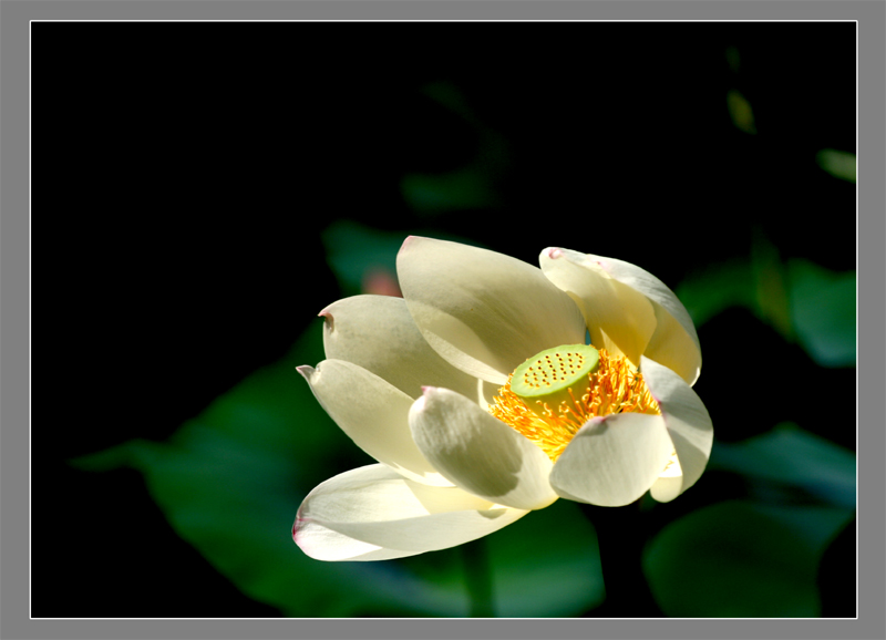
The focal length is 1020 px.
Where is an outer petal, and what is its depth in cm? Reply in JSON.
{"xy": [390, 516], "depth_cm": 40.6}
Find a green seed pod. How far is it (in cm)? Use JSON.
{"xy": [555, 377], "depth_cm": 41.7}
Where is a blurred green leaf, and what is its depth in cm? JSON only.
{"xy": [304, 450], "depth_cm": 50.7}
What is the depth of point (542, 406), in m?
0.421
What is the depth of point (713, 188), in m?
0.507
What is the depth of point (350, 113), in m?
0.516
